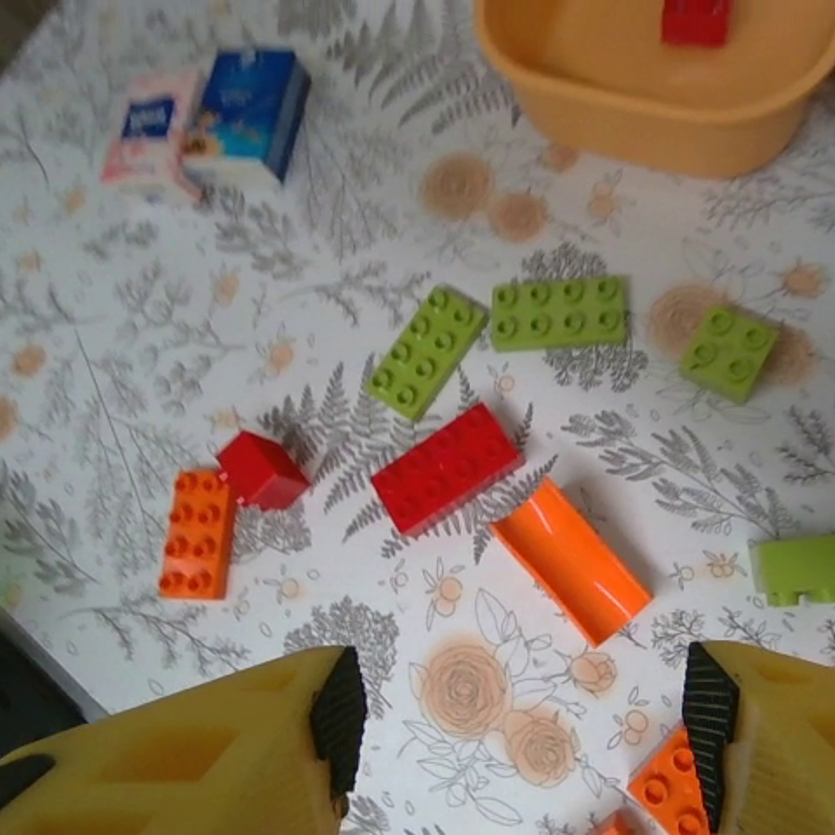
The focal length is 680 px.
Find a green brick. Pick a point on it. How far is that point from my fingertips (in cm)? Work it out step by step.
Where the fingertips would meet: pixel (525, 675), depth ≈ 9.3 cm
Green brick: pixel (447, 322), depth ≈ 33.4 cm
Ahead = object depth − fingertip depth = 33.4 − 9.3 = 24.1 cm
Right of the fingertips ≈ -3.5 cm
Down from the fingertips ≈ -8.2 cm
Total distance = √(ahead² + right² + down²) = √(24.1² + (-3.5)² + (-8.2)²) = 25.7 cm
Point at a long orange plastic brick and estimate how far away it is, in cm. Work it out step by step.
Position in the image: (200, 522)
Opposite edges: (190, 599), (207, 469)
Apparent span = √((207 − 190)² + (599 − 469)²) = 131 px
Real span ≈ 6.3 cm
Depth = focal length × real span ÷ apparent span = 680 × 6.3 ÷ 131 = 32.7 cm
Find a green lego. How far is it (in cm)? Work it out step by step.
Position in the image: (726, 355)
Opposite edges: (709, 388), (746, 315)
Apparent span = √((746 − 709)² + (388 − 315)²) = 82 px
Real span ≈ 3.5 cm
Depth = focal length × real span ÷ apparent span = 680 × 3.5 ÷ 82 = 29.0 cm
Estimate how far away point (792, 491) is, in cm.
28.9
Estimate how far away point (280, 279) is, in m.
0.374
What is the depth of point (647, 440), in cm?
30.8
